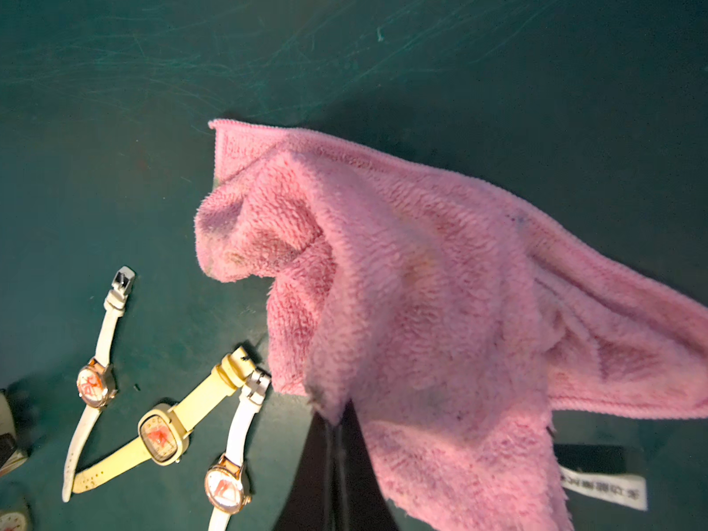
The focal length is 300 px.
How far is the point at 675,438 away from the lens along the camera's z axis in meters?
0.133

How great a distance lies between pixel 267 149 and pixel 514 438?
0.163 metres

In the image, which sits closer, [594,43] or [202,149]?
[594,43]

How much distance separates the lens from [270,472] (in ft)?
0.596

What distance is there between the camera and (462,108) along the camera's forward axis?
0.429ft

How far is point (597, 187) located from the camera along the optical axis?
0.125m

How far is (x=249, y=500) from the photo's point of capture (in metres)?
0.187

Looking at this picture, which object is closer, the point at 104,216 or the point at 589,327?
the point at 589,327

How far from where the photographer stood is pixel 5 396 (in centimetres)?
23.9

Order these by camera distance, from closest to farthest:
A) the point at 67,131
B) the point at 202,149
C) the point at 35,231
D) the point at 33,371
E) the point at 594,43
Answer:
the point at 594,43 → the point at 202,149 → the point at 67,131 → the point at 35,231 → the point at 33,371

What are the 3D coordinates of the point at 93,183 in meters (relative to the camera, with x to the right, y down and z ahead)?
(-0.178, -0.052, 0.184)

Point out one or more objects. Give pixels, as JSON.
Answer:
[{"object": "pink cloth", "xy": [431, 285]}]

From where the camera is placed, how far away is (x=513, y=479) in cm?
12.9

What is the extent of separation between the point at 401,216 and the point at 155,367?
18.9 cm

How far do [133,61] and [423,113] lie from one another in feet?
0.579

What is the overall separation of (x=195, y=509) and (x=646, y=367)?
25.8 cm

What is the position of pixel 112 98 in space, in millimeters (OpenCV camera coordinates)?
(-155, -100, 171)

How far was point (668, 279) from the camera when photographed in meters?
0.125
